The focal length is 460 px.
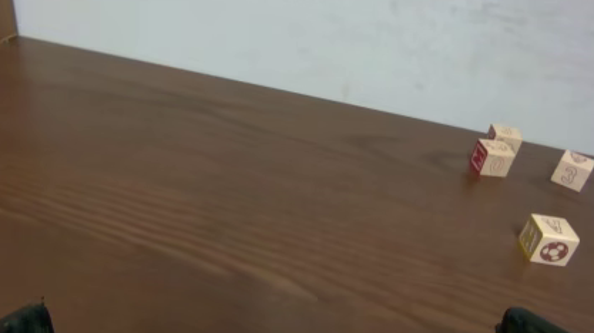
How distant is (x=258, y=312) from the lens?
0.309 metres

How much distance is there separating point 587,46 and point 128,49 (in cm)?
58.1

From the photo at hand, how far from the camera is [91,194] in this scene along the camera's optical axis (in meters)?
0.388

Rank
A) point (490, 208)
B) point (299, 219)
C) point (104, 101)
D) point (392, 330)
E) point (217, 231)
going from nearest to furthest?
1. point (392, 330)
2. point (217, 231)
3. point (299, 219)
4. point (490, 208)
5. point (104, 101)

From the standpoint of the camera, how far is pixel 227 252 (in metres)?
0.353

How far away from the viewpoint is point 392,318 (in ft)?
1.057

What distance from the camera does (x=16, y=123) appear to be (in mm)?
471

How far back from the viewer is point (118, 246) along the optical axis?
34.0cm

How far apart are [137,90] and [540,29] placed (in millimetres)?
482

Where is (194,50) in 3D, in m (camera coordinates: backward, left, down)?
(-0.630, 0.142, -0.160)

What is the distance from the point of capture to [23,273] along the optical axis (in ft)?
1.005

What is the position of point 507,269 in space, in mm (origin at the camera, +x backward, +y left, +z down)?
(-384, -171, 84)

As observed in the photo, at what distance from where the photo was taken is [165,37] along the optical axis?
63.1cm

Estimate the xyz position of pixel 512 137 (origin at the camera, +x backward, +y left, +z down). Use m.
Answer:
(-0.531, -0.242, -0.033)

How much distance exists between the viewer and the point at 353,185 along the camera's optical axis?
0.459 meters

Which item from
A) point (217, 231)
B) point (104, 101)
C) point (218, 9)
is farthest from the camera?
point (218, 9)

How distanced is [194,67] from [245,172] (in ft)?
0.855

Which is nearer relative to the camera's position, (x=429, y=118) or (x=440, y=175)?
(x=440, y=175)

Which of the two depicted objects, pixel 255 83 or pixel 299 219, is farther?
pixel 255 83

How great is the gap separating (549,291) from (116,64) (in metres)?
0.577

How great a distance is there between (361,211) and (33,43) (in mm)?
554

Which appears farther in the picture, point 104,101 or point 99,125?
point 104,101

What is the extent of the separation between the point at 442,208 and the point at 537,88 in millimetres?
234
